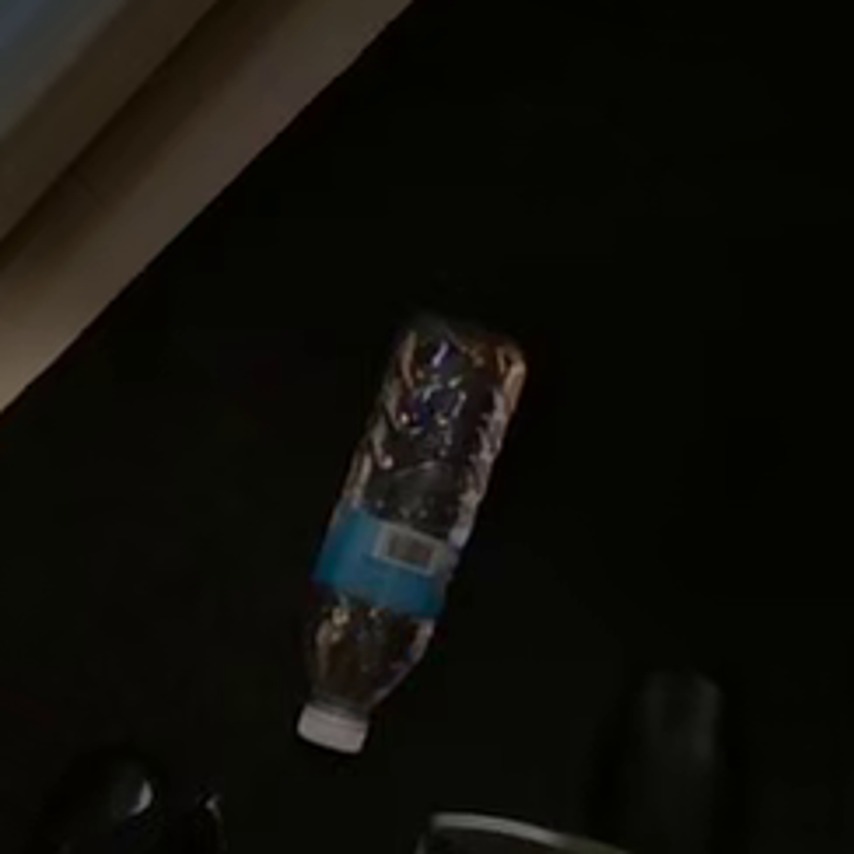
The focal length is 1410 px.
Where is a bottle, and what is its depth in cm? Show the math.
Location: (428, 449)
Edge pixels: (322, 742), (471, 331)
Span in the image = sqrt((471 - 322)^2 + (742 - 331)^2) = 437 px
Real span: about 20.1 cm
Distance = focal length * real span / span in the image = 1410 * 20.1 / 437 = 64.9 cm
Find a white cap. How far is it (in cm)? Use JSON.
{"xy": [330, 729], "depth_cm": 64.7}
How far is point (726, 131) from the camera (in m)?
0.649
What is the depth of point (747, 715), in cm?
63.7
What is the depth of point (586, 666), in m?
0.644
